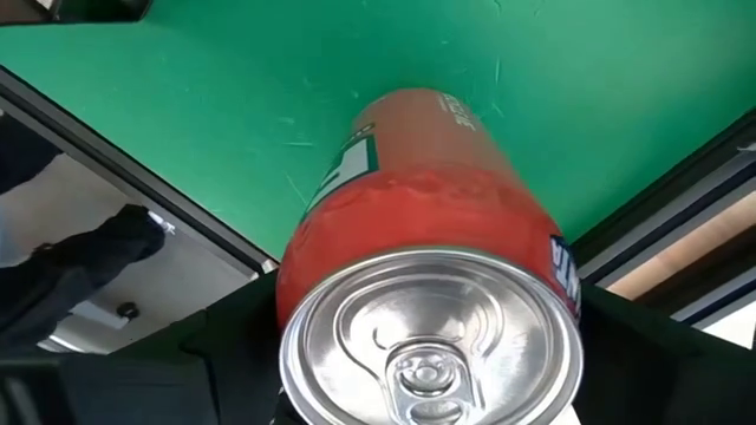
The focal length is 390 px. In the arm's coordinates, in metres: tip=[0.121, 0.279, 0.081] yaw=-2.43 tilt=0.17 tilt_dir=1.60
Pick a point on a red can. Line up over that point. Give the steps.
Red can: pixel (431, 272)
Where the gripper would land: (416, 280)
Gap right in the image: about 0.002 m
Gap up in the image: about 0.029 m
Image right, in the arm's axes = (cos(yaw), sin(yaw)) = (cos(-2.43), sin(-2.43)) = (-0.757, -0.653)
Image up, in the arm's axes = (-sin(yaw), cos(yaw)) = (0.653, -0.757)
Move = gap right * image right + gap up * image up = 0.002 * (-0.757, -0.653) + 0.029 * (0.653, -0.757) = (0.017, -0.023) m
Target = tip + move = (0.121, 0.279) + (0.017, -0.023) = (0.138, 0.256) m
Distance to move = sqrt(0.017^2 + (-0.023)^2) = 0.029 m
Lined up before moving (within 0.02 m)? 0.029 >= 0.02, so no
